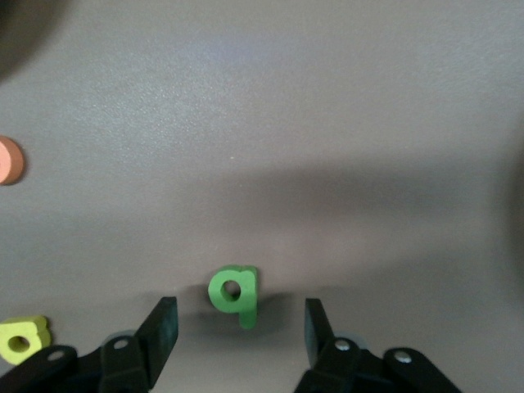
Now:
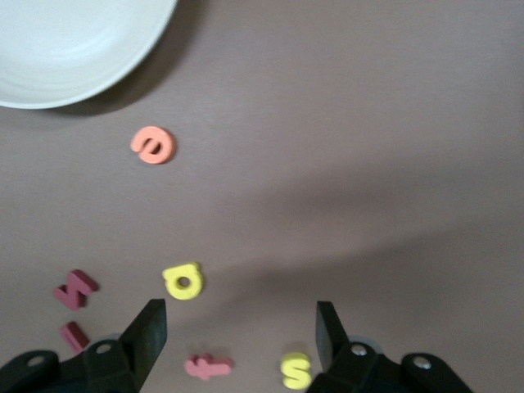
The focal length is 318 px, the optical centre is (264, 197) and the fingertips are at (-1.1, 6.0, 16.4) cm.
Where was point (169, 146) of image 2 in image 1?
[6, 165]
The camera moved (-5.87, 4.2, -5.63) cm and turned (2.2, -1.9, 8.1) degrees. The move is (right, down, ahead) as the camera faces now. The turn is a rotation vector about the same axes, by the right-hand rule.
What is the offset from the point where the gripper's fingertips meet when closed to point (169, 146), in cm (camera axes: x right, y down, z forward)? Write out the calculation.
Match in image 1: (6, 165)
Lens distortion: small
Without the rotation = (6, 165) rotated by (-2.2, 1.9, -8.1) degrees = (22, 213)
Disparity in x = 22 - 169 = -147 px
Pixels from centre = 22 - 264 = -242 px
Depth = (focal length * move right - pixels from centre * move ahead) / disparity = (318 * (-5.87) - (-242) * (-5.63)) / (-147) = (-1866.66 - 1362.46) / (-147) = -3229.12 / (-147) = 22.0 cm
Right of the camera = (x - centre x) * depth / focal length = (169 - 264) * 22.0 / 318 = -6.6 cm
Down from the camera = (y - centre y) * depth / focal length = (146 - 197) * 22.0 / 318 = -3.5 cm
Offset = (right, down, depth) - fingertips = (-6.6, -3.5, 22.0) - (-1.1, 6.0, 16.4) = (-5.5, -9.5, 5.6) cm
Is that point where the fingertips would close? no
